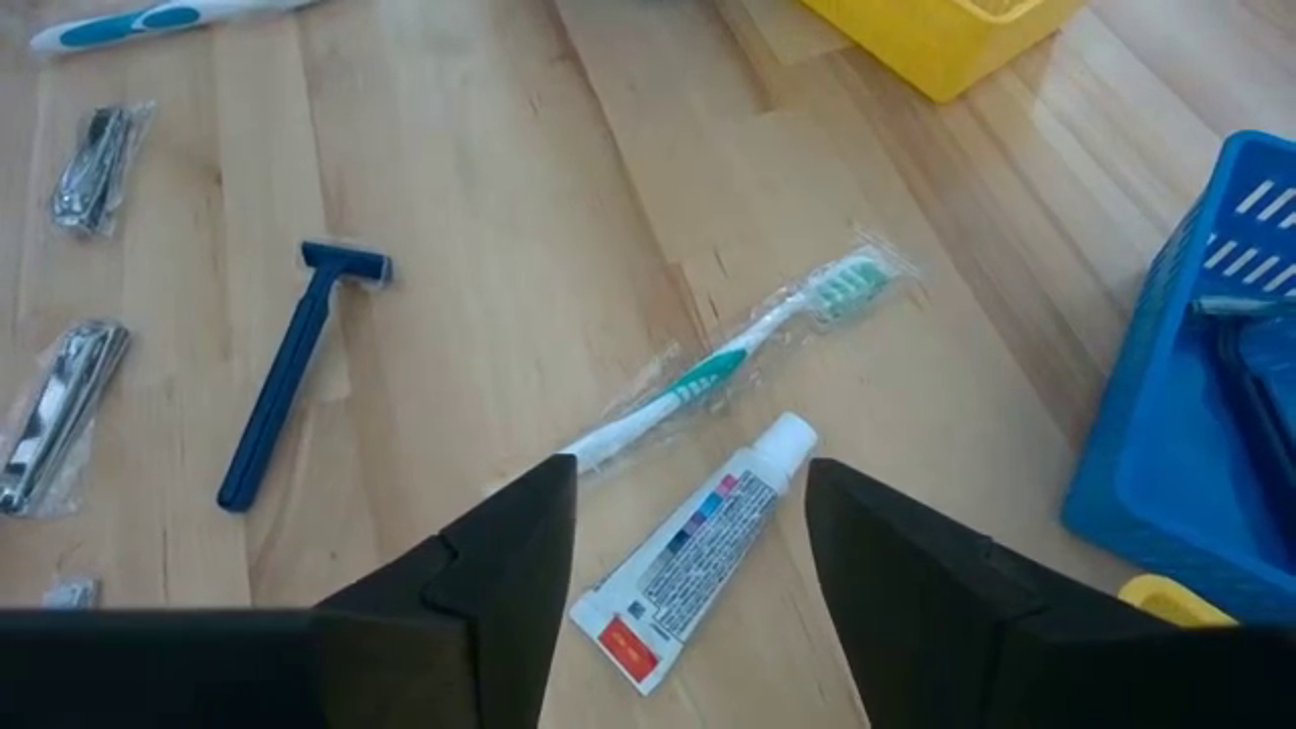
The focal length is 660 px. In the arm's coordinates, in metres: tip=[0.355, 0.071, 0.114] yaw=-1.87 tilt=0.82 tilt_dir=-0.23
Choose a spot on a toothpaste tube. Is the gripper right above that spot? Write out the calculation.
Toothpaste tube: pixel (640, 610)
Where the gripper would land: (704, 580)
Gap right in the image ≈ -0.020 m
Gap up in the image ≈ -0.008 m
Image right, in the arm's axes = (cos(yaw), sin(yaw)) = (cos(-1.87), sin(-1.87)) = (-0.295, -0.956)
Image up, in the arm's axes = (-sin(yaw), cos(yaw)) = (0.956, -0.295)
Move = gap right × image right + gap up × image up = -0.020 × (-0.295, -0.956) + (-0.008) × (0.956, -0.295) = (-0.002, 0.021) m
Goal = tip + move = (0.355, 0.071) + (-0.002, 0.021) = (0.353, 0.092) m
Length of the move = √((-0.002)² + 0.021²) = 0.021 m
Lined up (within 0.02 m)? 0.021 ≥ 0.02, so no
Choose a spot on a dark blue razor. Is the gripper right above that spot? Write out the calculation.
Dark blue razor: pixel (339, 262)
Where the gripper would land: (704, 580)
Gap right in the image ≈ -0.148 m
Gap up in the image ≈ 0.130 m
Image right, in the arm's axes = (cos(yaw), sin(yaw)) = (cos(-1.87), sin(-1.87)) = (-0.295, -0.956)
Image up, in the arm's axes = (-sin(yaw), cos(yaw)) = (0.956, -0.295)
Move = gap right × image right + gap up × image up = -0.148 × (-0.295, -0.956) + 0.130 × (0.956, -0.295) = (0.168, 0.103) m
Goal = tip + move = (0.355, 0.071) + (0.168, 0.103) = (0.523, 0.174) m
Length of the move = √(0.168² + 0.103²) = 0.197 m
Lined up (within 0.02 m)? 0.197 ≥ 0.02, so no
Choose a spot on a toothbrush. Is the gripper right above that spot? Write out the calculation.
Toothbrush: pixel (88, 33)
Where the gripper would land: (704, 580)
Gap right in the image ≈ -0.318 m
Gap up in the image ≈ 0.284 m
Image right, in the arm's axes = (cos(yaw), sin(yaw)) = (cos(-1.87), sin(-1.87)) = (-0.295, -0.956)
Image up, in the arm's axes = (-sin(yaw), cos(yaw)) = (0.956, -0.295)
Move = gap right × image right + gap up × image up = -0.318 × (-0.295, -0.956) + 0.284 × (0.956, -0.295) = (0.365, 0.220) m
Goal = tip + move = (0.355, 0.071) + (0.365, 0.220) = (0.720, 0.291) m
Length of the move = √(0.365² + 0.220²) = 0.426 m
Lined up (within 0.02 m)? 0.426 ≥ 0.02, so no
